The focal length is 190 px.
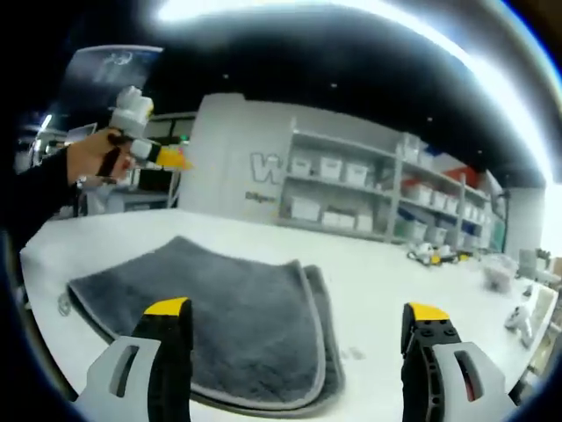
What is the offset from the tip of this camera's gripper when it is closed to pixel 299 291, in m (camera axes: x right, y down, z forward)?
(0.000, 0.073, 0.188)

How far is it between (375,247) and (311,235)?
37.9 centimetres

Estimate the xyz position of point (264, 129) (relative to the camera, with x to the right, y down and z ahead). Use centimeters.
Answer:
(-46.4, -143.6, 272.4)

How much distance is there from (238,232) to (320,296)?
0.583 meters

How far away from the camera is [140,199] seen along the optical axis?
183.8 centimetres

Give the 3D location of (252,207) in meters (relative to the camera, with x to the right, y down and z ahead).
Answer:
(-0.629, -0.176, 2.805)

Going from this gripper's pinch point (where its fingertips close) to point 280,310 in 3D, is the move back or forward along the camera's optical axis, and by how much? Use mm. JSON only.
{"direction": "forward", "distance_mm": 120}

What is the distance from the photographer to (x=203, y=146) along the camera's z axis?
2564 mm

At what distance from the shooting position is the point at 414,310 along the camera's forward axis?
3.30 inches

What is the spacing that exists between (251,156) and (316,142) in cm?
103.2

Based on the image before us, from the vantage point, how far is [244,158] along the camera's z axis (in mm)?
2740

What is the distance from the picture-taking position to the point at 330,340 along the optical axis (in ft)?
0.612

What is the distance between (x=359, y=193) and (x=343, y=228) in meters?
0.741

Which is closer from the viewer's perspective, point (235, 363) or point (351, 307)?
point (235, 363)

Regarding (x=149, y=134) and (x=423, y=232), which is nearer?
(x=423, y=232)

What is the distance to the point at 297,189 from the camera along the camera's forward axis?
9.191 feet

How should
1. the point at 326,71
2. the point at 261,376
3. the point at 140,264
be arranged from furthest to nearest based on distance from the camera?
1. the point at 326,71
2. the point at 140,264
3. the point at 261,376

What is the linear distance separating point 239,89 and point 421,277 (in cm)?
326.5

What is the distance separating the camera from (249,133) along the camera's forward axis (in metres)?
2.713

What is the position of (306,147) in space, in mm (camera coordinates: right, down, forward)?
(186, -1090, 2677)

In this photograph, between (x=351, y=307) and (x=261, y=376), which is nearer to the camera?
(x=261, y=376)

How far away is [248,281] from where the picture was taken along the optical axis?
1.067 feet

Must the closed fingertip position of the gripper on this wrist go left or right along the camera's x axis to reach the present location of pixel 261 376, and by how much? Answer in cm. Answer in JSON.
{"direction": "left", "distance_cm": 4.0}

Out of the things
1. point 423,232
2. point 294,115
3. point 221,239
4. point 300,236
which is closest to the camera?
point 221,239

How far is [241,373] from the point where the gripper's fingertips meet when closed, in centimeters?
9.9

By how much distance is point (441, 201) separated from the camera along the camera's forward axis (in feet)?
7.398

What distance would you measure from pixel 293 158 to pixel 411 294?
220.1 centimetres
